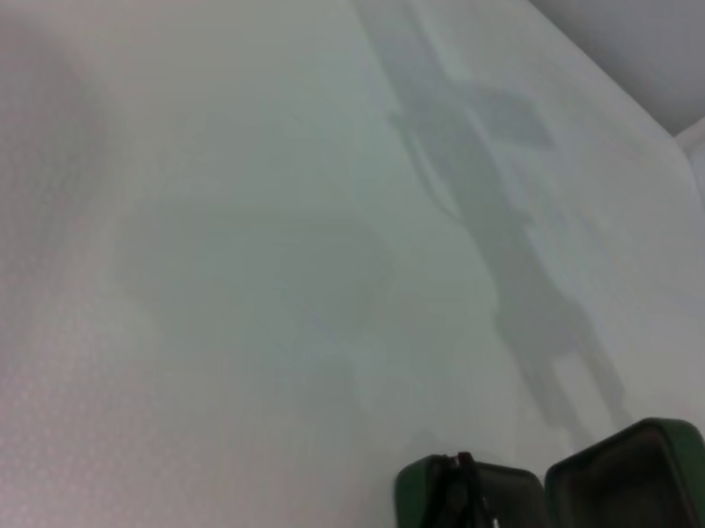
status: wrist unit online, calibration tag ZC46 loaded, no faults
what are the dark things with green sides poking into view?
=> They look like the fingers of the gripper that the camera is mounted on.
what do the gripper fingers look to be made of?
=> They look like plastic or rubber.
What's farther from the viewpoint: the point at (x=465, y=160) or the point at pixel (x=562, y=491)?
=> the point at (x=465, y=160)
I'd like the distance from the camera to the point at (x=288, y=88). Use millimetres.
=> approximately 296 millimeters
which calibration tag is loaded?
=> Calibration tag ZC46 is loaded.
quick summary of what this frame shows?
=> A blurry, pale, mostly empty surface with grey shadows across it and two dark, green-edged gripper parts at the bottom right.
